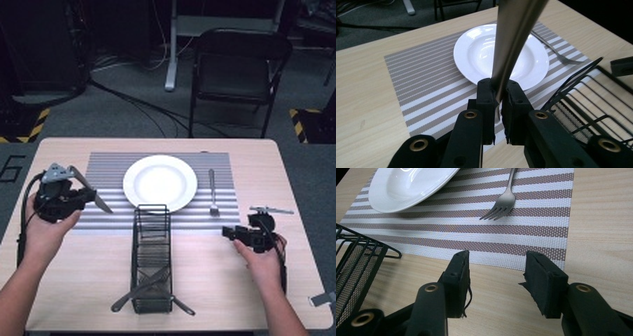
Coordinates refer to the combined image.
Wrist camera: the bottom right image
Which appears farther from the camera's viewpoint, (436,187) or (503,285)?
(436,187)

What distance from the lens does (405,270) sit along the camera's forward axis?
200 millimetres

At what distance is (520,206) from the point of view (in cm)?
17.1

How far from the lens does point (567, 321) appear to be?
0.064 metres

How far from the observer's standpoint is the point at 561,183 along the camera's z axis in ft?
0.537

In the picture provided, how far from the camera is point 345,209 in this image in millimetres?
360

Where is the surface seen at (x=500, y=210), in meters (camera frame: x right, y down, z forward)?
(0.018, -0.047, 0.174)

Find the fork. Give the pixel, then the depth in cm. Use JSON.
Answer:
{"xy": [504, 202], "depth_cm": 17.9}

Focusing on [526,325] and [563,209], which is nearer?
[526,325]

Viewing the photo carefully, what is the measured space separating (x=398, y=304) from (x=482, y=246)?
0.122 m

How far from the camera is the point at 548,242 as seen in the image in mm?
143

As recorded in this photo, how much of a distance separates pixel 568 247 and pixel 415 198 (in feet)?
0.620

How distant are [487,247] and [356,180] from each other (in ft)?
1.542

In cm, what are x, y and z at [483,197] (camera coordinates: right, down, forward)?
(-0.1, -7.2, 19.9)

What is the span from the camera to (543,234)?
0.485 feet

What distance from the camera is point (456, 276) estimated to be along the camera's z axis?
0.072 meters

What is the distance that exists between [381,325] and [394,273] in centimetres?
17.5

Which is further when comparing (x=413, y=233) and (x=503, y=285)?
(x=413, y=233)
